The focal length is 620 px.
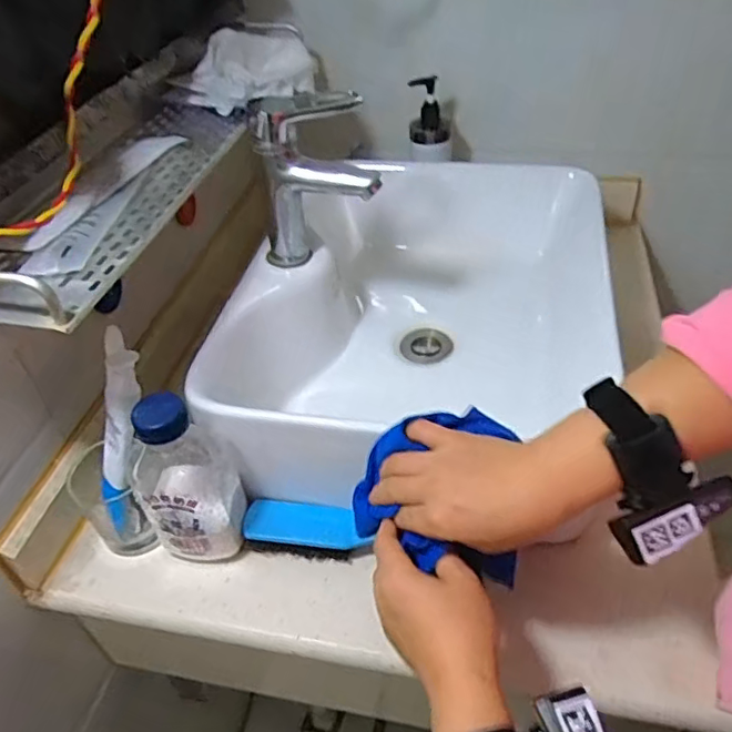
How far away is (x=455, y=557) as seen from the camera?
41.1cm

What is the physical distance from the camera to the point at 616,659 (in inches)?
18.38

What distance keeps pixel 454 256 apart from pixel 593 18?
39.4cm

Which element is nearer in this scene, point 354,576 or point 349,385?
point 354,576

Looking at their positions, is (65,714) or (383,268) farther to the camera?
(65,714)

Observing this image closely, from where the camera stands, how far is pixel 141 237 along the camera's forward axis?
491mm

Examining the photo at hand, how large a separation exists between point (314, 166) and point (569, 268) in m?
0.343

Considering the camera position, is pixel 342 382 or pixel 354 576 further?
pixel 342 382

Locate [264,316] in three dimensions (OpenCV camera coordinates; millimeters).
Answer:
(-108, -52, 653)

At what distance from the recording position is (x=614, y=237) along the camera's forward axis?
0.949 m

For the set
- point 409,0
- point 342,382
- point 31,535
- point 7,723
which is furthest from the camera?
point 7,723

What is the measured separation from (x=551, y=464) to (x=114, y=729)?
41.42 inches

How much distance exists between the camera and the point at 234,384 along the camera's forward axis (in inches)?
24.27

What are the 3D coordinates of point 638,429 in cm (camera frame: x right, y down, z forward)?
(15.4, 3.6, 34.8)

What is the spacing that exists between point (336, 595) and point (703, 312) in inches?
14.17

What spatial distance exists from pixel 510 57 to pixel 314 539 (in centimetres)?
73.9

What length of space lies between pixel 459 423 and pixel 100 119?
41.0cm

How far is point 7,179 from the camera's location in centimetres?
44.6

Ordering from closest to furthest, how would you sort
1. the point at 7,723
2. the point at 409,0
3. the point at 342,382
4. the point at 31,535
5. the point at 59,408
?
the point at 31,535 → the point at 59,408 → the point at 342,382 → the point at 409,0 → the point at 7,723

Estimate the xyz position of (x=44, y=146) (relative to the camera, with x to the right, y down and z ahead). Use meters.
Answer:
(-0.249, -0.170, 0.477)

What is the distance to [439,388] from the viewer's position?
70.5 centimetres

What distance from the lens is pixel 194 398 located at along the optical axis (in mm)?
517

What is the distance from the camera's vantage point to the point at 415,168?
0.848m
